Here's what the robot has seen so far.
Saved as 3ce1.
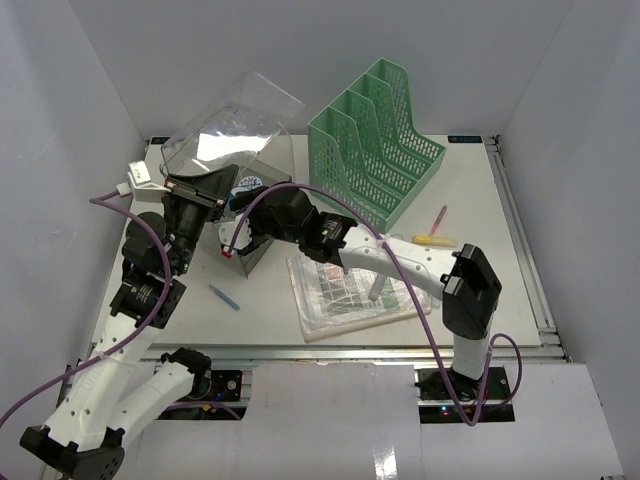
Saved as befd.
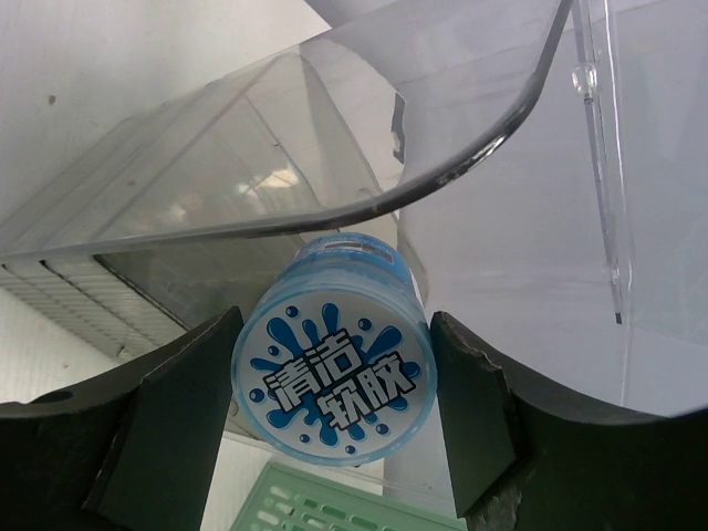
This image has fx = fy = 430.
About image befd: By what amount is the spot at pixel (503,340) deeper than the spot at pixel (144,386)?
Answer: Approx. 50.5 centimetres.
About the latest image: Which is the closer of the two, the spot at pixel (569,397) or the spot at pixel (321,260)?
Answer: The spot at pixel (569,397).
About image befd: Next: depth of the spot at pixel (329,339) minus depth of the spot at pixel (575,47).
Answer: Approx. -44.8 centimetres.
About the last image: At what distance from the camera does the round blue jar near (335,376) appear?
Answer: Approx. 13.0 centimetres.
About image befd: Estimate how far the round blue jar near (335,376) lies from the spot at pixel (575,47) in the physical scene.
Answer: Approx. 63.3 centimetres.
